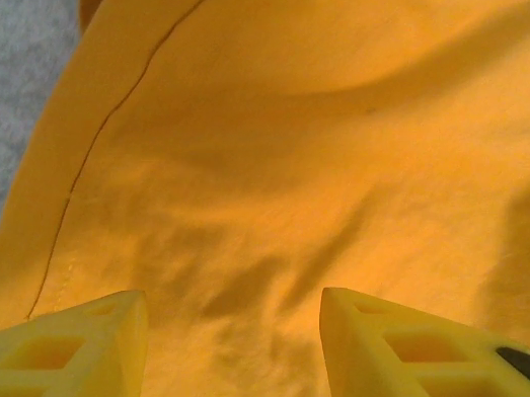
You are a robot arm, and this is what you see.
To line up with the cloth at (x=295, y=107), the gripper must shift right.
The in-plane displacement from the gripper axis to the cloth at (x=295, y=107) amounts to 1.9 centimetres right and 3.3 centimetres up.
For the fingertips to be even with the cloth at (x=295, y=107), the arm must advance 5.1 centimetres.
